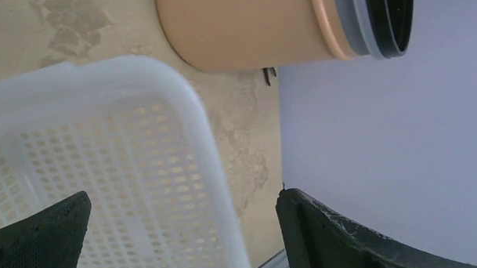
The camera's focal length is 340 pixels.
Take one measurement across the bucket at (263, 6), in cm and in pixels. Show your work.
Real size ≈ 34.8 cm
Edge pixels: (157, 9), (412, 9)
Apparent size = 412 − 157 = 255 px
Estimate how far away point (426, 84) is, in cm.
63.5
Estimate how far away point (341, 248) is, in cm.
8.7
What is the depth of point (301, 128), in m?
0.79
